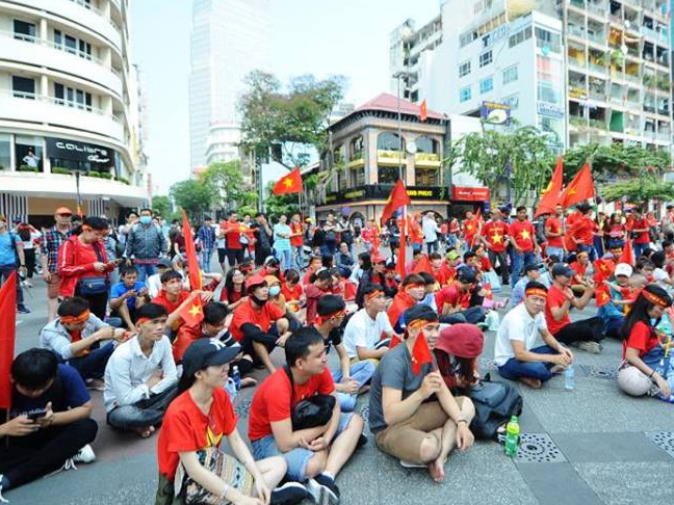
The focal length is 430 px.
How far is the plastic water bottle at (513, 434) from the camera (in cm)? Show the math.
Edge pixels: (513, 416), (512, 457)
Physical span ≈ 33.2 cm
Apparent span = √((513 − 512)² + (457 − 416)²) = 41 px
Depth = focal length × physical span / apparent span = 430 × 33.2 / 41 = 348.2 cm
